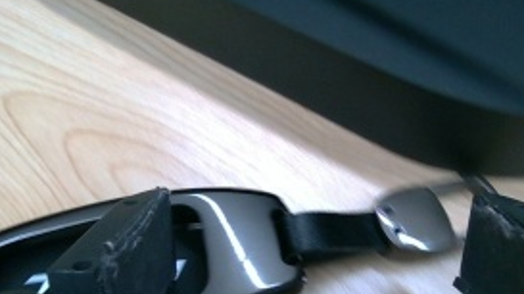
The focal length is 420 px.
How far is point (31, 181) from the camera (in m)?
0.126
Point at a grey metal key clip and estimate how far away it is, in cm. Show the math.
Location: (411, 216)
Opposite edges: (432, 187), (444, 250)
Apparent size = sqrt((444 - 432)**2 + (250 - 187)**2) = 64 px
Physical size ~ 1.9 cm
Depth = focal length * physical size / apparent size = 420 * 1.9 / 64 = 12.5 cm
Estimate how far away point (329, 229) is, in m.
0.111
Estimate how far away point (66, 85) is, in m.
0.146
